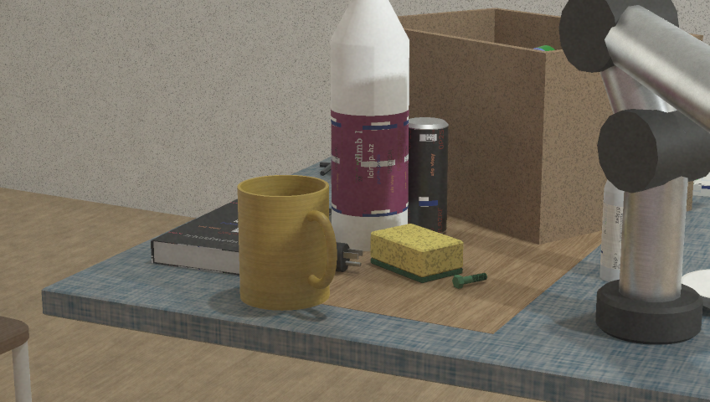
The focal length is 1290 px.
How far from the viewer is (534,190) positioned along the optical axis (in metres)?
1.476

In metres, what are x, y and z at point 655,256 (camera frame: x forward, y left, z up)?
(1.172, -0.272, -0.050)

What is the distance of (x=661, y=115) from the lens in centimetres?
114.6

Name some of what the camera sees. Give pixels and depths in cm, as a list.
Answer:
- sponge (417, 253): 134.4 cm
- bolt (467, 280): 133.4 cm

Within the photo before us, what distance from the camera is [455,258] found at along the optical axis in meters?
1.368

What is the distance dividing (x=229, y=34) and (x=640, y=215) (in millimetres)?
3398

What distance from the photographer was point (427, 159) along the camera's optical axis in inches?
58.41

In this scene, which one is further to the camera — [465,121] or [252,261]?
[465,121]

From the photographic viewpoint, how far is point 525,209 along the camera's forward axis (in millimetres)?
1493

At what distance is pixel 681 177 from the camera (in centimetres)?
115.8

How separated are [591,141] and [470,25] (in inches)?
15.74

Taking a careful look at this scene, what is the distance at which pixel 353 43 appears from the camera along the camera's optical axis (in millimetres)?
1404

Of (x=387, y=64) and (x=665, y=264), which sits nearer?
(x=665, y=264)

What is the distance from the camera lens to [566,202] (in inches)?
58.83

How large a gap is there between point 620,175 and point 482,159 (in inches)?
15.35

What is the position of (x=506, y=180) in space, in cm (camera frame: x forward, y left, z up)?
(151.4, -17.7, 2.4)

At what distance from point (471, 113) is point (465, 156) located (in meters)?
0.055
